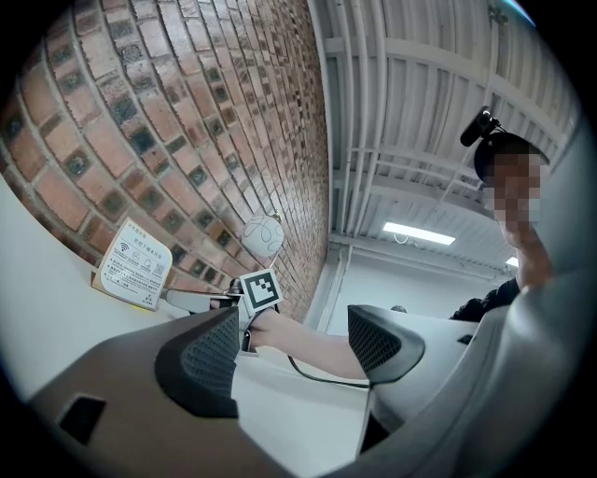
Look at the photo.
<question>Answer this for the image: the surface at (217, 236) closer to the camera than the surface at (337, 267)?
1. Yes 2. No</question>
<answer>1</answer>
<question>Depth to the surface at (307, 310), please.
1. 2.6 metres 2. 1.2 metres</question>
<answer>1</answer>
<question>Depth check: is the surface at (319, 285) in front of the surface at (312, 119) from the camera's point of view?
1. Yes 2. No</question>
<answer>2</answer>
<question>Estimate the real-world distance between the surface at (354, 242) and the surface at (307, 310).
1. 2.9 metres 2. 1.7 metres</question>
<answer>2</answer>
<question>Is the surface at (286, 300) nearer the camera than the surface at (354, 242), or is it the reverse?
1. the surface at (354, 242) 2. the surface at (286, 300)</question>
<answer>2</answer>
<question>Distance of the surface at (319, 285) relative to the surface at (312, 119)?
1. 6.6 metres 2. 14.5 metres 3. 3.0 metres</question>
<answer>3</answer>
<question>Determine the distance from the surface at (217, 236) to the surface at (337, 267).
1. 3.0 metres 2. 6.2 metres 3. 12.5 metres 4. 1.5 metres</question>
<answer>1</answer>
